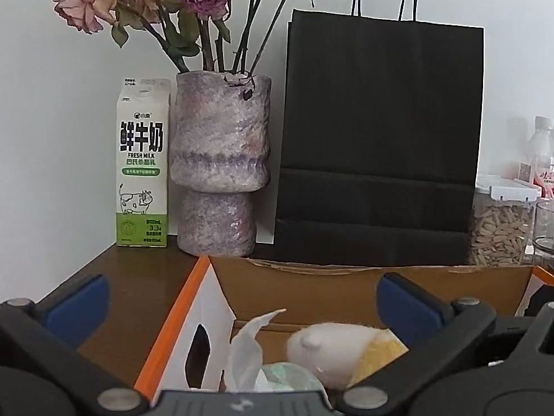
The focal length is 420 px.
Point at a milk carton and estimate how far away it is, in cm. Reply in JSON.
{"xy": [142, 162], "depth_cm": 56.6}
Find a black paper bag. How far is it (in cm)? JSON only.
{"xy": [380, 134], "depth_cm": 50.5}
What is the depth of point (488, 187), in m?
0.488
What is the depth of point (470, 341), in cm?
7.3
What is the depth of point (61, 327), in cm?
10.2
